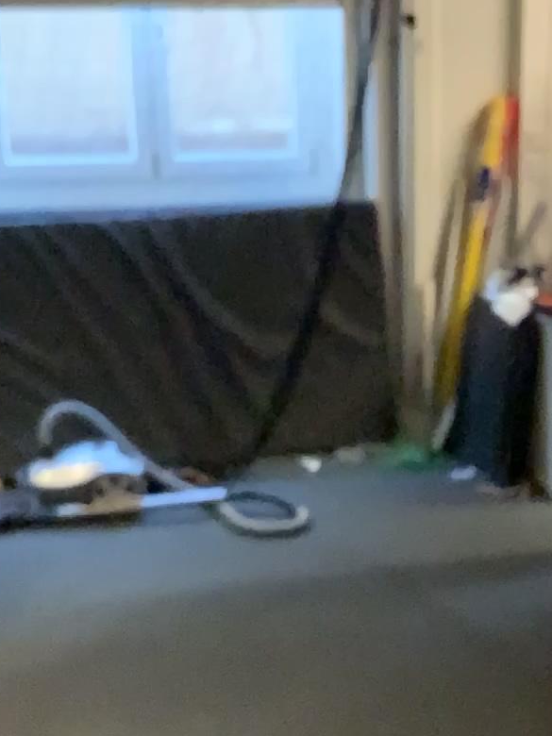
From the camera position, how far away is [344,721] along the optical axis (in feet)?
11.1

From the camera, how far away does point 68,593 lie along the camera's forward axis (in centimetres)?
423

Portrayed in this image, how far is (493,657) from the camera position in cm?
370

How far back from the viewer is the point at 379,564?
436 centimetres
